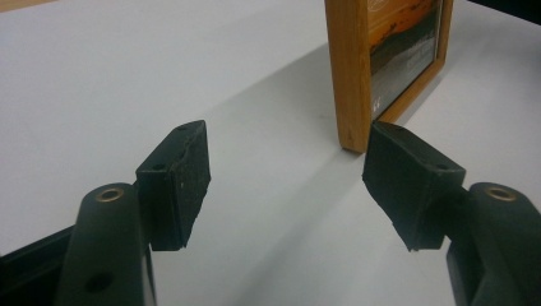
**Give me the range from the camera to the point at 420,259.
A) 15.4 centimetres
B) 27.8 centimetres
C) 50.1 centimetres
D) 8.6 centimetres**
A

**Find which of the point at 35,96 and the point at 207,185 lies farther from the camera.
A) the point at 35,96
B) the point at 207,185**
A

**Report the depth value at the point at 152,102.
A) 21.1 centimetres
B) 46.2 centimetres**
A

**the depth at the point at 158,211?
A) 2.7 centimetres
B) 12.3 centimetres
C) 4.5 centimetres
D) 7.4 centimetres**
D

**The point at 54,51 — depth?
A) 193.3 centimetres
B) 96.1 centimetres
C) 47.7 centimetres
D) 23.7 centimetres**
D

